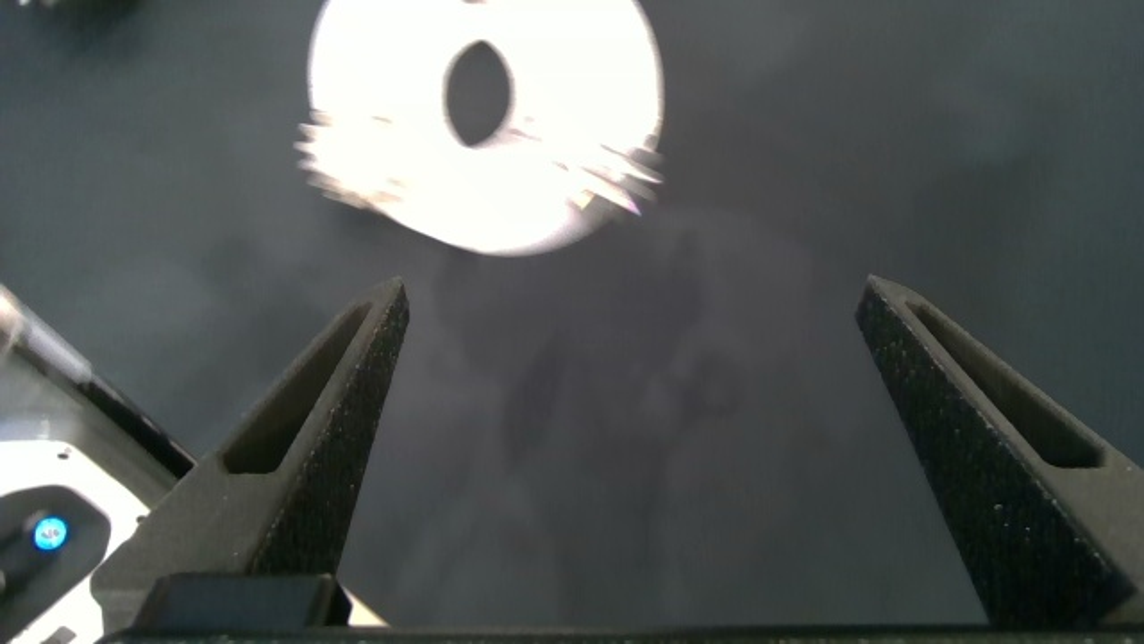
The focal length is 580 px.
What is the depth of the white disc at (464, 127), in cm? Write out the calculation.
Actual span: about 16.5 cm
Opposite edges: (315, 127), (658, 127)
Span in pixels = 658 - 315 = 343 px
Distance = focal length * actual span / span in pixels = 580 * 16.5 / 343 = 27.9 cm
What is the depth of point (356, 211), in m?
0.292
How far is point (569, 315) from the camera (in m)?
0.307
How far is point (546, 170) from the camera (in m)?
0.278
